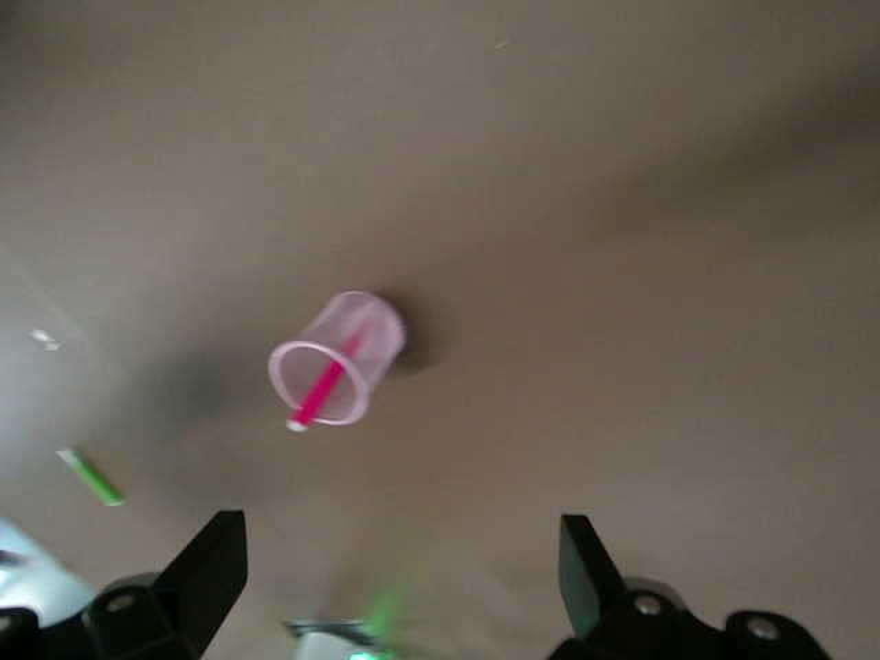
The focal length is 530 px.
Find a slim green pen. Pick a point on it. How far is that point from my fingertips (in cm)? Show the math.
Where the fingertips would meet: pixel (408, 525), depth ≈ 16.4 cm
Slim green pen: pixel (92, 476), depth ≈ 92.9 cm
Forward = object depth - fingertip depth = 92.9 - 16.4 = 76.5 cm
Right of the fingertips ≈ -60.7 cm
Down from the fingertips ≈ 19.5 cm
Distance = √(forward² + right² + down²) = √(76.5² + (-60.7)² + 19.5²) = 99.6 cm
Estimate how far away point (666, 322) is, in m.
0.431
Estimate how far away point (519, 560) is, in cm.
66.4
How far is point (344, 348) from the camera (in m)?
0.443
